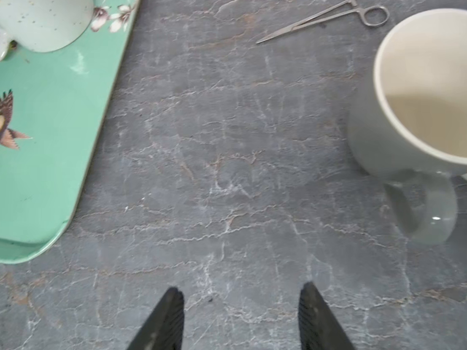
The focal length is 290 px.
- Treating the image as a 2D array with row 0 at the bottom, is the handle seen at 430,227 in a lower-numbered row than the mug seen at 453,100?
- yes
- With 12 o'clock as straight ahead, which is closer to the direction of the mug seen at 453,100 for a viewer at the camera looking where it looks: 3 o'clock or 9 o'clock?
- 3 o'clock
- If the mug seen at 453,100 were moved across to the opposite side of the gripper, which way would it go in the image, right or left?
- left
